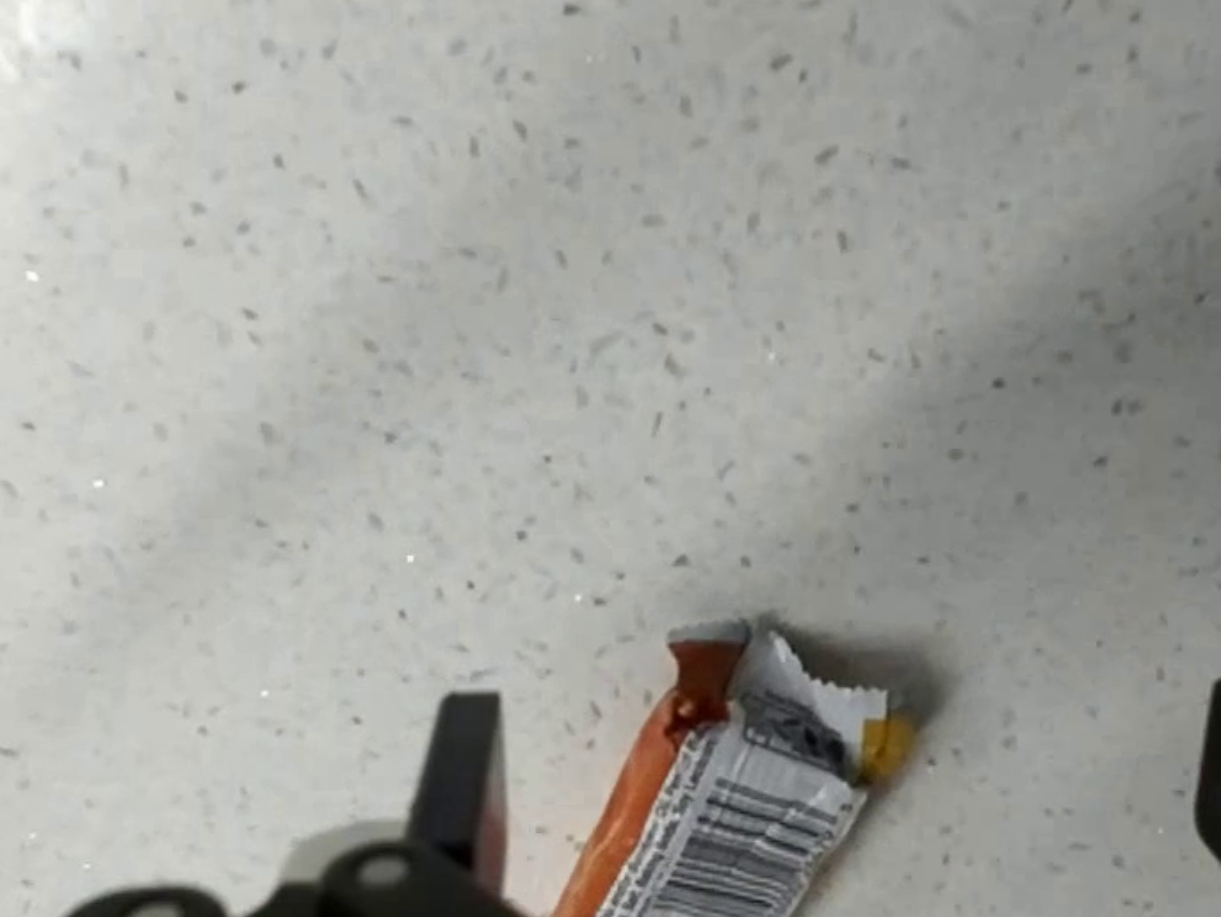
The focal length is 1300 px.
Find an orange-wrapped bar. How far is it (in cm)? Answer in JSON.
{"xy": [727, 839], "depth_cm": 25.0}
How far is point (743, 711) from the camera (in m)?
0.242
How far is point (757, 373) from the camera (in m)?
0.217
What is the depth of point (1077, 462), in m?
0.218
